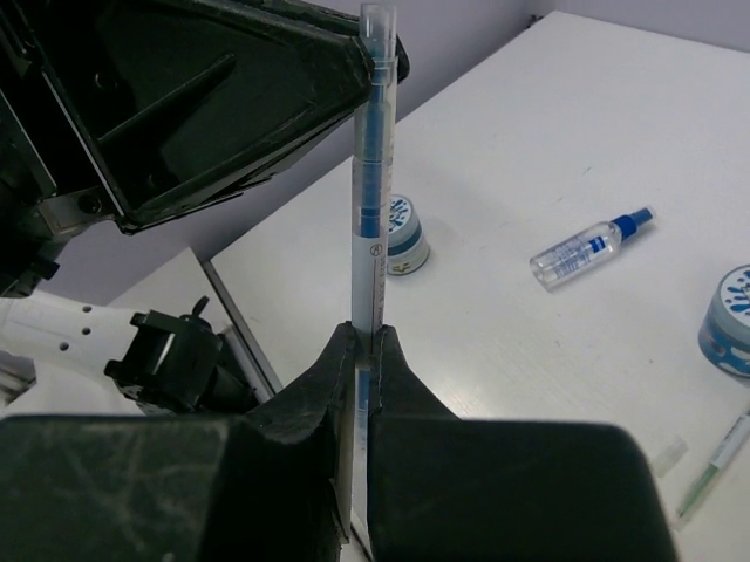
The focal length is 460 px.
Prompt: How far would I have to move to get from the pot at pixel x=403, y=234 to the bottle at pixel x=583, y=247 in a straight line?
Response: My estimate is 18.0 cm.

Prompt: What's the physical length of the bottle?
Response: I make the bottle about 13.2 cm.

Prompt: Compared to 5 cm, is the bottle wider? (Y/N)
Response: N

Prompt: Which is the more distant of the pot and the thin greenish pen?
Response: That's the pot.

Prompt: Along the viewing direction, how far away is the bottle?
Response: Approximately 44.9 cm.

